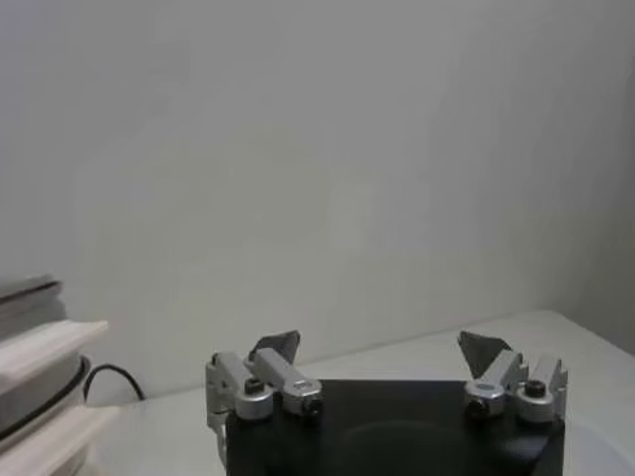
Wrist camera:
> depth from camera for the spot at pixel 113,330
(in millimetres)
Its depth is about 650mm.
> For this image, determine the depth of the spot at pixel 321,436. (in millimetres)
128mm.
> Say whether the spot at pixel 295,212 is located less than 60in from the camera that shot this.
yes
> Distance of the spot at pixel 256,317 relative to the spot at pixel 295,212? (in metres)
Around 0.164m.
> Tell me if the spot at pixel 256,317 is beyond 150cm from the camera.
no
